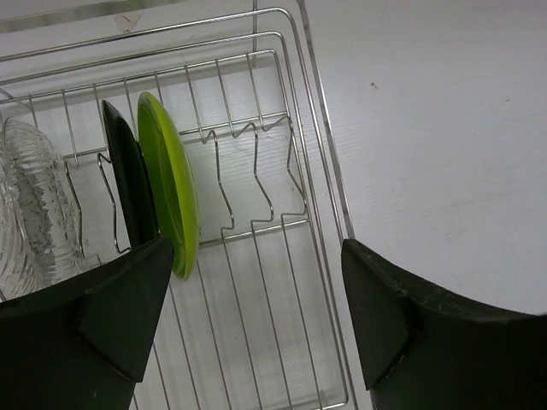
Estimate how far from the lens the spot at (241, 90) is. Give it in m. 0.349 m.
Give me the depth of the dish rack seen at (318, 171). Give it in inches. 14.1 in.
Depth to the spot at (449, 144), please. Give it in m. 0.364 m.
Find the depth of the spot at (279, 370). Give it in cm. 36.0 cm.
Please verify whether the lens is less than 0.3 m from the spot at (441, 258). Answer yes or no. No.
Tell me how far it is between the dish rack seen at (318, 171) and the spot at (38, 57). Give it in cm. 30.8 cm.
